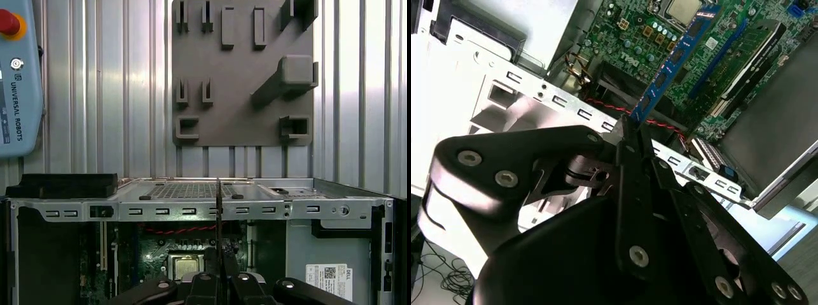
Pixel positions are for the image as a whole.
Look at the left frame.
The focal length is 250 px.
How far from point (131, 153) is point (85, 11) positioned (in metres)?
0.222

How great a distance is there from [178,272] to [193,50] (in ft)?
1.057

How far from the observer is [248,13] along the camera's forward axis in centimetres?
36.7

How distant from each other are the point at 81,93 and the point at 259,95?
10.18 inches

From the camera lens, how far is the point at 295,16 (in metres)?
0.370

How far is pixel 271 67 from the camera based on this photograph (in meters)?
0.370

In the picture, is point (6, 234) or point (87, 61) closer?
point (6, 234)

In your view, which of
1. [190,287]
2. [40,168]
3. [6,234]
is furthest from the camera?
[40,168]

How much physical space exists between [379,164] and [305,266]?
9.86 inches

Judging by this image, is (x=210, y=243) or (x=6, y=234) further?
(x=210, y=243)

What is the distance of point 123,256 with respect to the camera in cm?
30.8

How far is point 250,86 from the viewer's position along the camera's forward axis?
37.0cm

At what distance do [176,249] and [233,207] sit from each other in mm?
193

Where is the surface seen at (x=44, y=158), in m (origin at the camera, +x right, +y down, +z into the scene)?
(-0.238, 0.005, 0.374)

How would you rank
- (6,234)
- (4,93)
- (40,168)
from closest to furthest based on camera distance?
(6,234) < (4,93) < (40,168)

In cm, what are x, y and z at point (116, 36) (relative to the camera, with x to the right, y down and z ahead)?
(-13.0, -17.7, 37.1)

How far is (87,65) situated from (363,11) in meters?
0.423

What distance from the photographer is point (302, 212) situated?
210 millimetres

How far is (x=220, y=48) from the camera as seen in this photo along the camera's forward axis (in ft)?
1.208

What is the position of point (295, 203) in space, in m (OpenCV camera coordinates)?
(0.077, 0.040, 0.210)

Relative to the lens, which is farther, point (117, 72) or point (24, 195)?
point (117, 72)

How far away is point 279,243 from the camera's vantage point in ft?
0.803

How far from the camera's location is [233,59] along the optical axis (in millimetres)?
369
